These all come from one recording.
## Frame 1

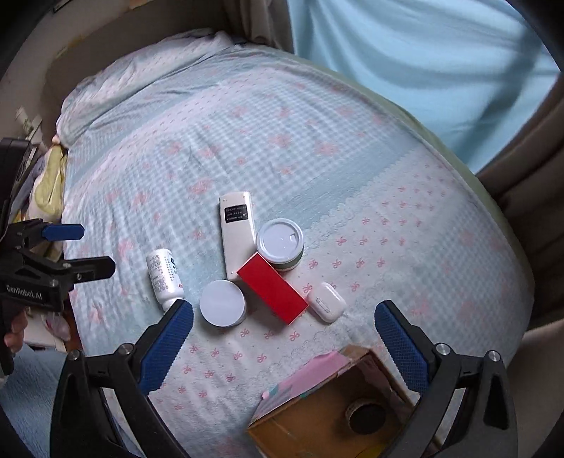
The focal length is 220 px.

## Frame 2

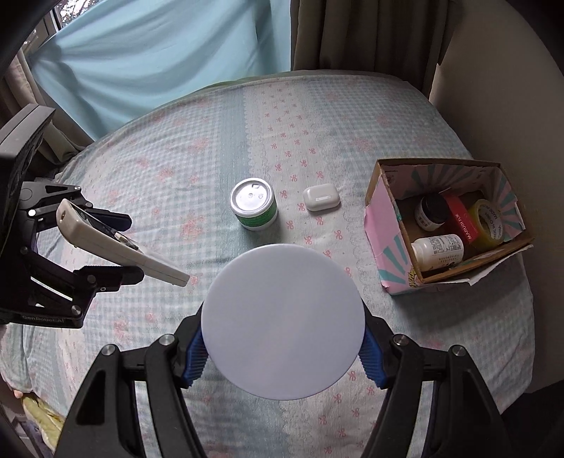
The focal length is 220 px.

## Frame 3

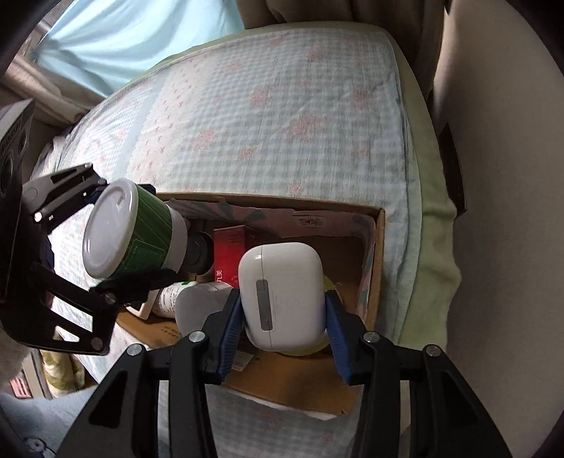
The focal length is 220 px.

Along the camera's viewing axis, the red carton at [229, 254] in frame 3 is 0.223 meters out.
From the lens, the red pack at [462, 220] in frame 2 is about 0.268 meters away.
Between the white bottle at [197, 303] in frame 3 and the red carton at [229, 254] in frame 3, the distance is 0.063 meters.
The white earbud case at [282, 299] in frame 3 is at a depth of 0.100 meters.
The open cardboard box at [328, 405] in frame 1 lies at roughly 0.227 meters from the camera.
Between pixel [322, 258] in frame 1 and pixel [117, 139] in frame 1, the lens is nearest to pixel [322, 258] in frame 1.
